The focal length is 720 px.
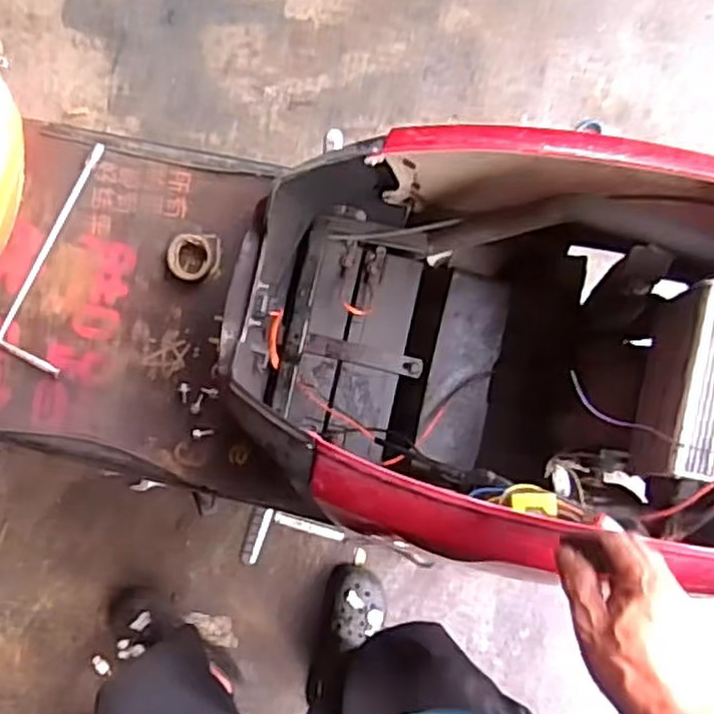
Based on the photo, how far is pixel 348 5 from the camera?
136.8 cm

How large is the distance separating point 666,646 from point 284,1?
149.0cm

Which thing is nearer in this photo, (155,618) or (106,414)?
(106,414)

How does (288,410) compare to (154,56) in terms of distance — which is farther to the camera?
(154,56)

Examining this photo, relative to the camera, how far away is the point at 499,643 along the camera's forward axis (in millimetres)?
1203

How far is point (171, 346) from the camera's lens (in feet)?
2.721

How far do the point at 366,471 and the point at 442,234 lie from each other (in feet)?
1.260

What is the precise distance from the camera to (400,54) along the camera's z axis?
137.7 centimetres

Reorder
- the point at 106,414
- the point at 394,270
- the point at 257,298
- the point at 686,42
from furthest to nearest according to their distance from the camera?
the point at 686,42
the point at 394,270
the point at 106,414
the point at 257,298

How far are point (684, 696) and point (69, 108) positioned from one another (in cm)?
166.4

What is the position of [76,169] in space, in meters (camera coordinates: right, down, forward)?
(-0.334, -0.217, 0.842)

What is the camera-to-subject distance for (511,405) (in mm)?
856

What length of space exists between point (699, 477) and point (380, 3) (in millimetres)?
1097

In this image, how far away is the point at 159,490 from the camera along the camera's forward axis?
1169 millimetres

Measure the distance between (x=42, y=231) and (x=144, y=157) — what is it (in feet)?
0.496

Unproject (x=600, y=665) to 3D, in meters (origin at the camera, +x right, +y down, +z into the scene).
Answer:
(0.154, 0.199, 0.463)

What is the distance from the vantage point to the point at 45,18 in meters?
1.298

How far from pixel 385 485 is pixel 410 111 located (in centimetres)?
92.8

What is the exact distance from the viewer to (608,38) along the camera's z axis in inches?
57.23

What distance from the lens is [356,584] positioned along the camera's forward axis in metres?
1.142

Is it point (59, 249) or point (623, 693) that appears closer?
point (623, 693)

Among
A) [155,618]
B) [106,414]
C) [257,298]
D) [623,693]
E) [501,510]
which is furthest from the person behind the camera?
[155,618]

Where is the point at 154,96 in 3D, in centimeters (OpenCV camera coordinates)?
(-36.6, -45.7, 129.6)
